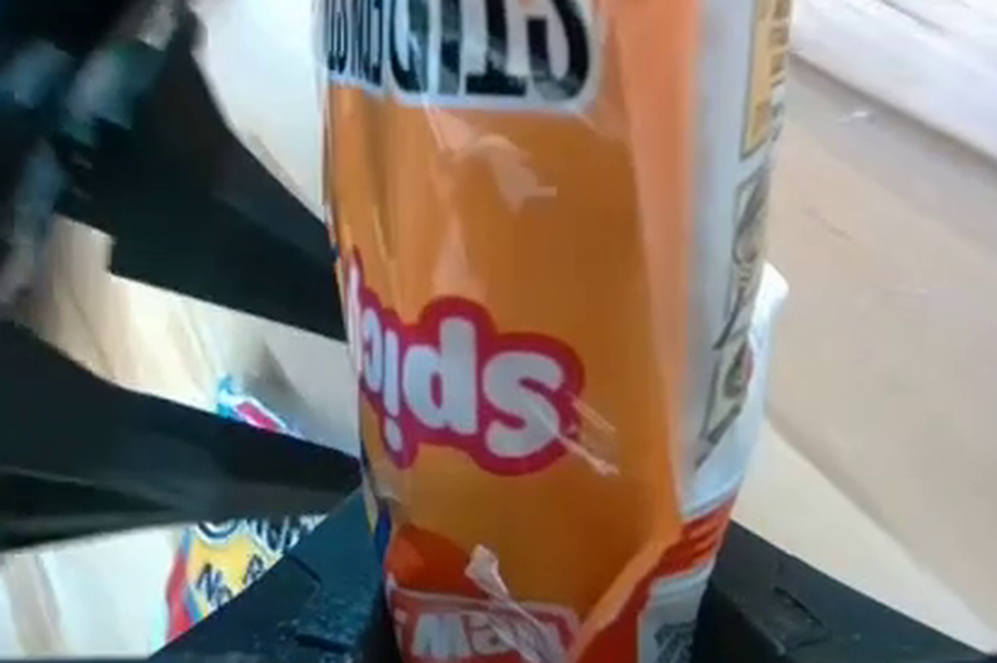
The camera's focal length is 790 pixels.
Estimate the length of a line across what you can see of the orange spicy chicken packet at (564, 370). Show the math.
True size ≈ 3.3 cm
Edge pixels: (356, 370), (756, 370)
Size in the image = 756 - 356 = 400 px
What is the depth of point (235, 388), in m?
0.25
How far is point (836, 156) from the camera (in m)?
0.14
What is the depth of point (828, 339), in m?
0.14
